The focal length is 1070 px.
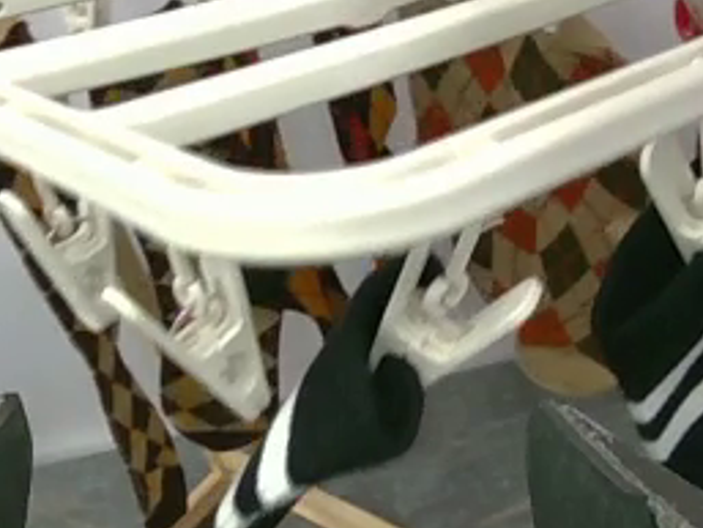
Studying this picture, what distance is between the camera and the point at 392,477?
862 mm

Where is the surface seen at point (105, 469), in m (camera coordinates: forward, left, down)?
(0.955, 0.224, 0.186)

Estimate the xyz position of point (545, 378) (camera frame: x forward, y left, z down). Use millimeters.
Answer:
(741, -132, 79)

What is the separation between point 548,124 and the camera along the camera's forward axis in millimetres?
224

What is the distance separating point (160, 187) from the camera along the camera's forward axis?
0.688 ft

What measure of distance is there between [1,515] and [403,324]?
126 millimetres

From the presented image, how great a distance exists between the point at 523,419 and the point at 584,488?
0.768 metres

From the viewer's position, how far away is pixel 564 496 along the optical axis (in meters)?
0.129

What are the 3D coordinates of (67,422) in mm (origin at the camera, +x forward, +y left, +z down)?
(993, 269, 150)

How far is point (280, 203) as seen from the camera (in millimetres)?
198

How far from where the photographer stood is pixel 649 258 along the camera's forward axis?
299mm

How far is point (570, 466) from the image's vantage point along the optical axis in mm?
126

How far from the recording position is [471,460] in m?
0.853

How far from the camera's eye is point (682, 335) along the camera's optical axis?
297 millimetres
